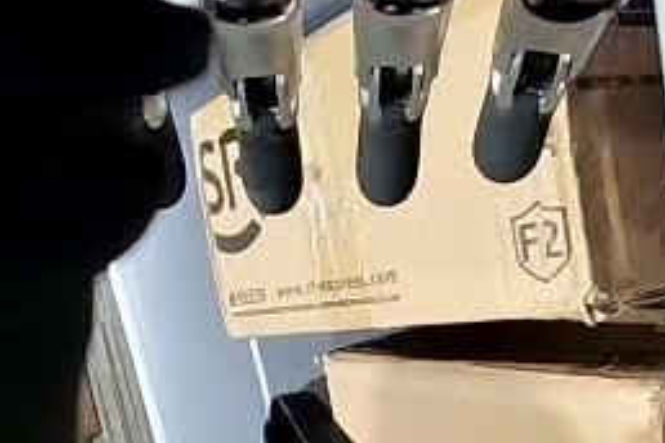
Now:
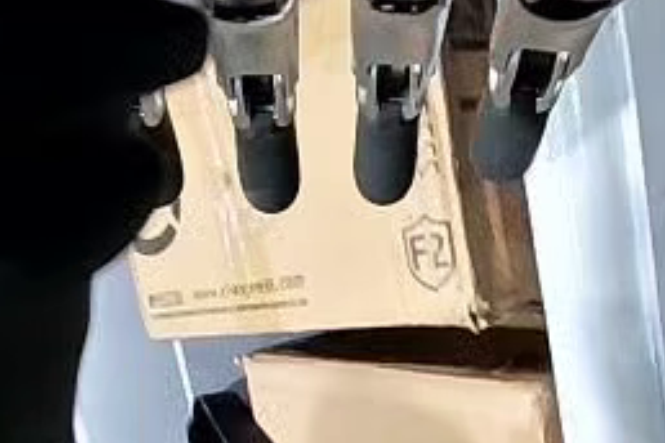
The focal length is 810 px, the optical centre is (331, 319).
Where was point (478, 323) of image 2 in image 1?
[594, 316]
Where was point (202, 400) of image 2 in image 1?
[280, 400]
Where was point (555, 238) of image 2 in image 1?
out of view
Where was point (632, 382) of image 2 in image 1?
out of view
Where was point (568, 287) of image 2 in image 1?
out of view
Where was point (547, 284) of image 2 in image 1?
out of view
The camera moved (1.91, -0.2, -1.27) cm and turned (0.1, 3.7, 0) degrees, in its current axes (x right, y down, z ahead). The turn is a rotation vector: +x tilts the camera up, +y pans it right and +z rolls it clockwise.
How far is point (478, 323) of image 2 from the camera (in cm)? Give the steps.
Same point in image 1: (594, 316)
Lens distortion: small
With the camera's turn undone = (594, 316) rotated by (-0.1, -3.7, 0) degrees = (537, 317)
Shift in x = 537 − 478 = 59 px
Pixels from centre = 537 − 331 = 206 px
Depth = (focal length × move right − pixels from centre × move ahead) ÷ shift = (810 × 1.91 − 206 × (-1.27)) ÷ 59 = (1547.1 − (-261.62)) ÷ 59 = 1808.72 ÷ 59 = 30.7 cm
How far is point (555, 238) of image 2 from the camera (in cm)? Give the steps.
Same point in image 1: out of view, so can't triangulate
Depth ≈ 22.4 cm
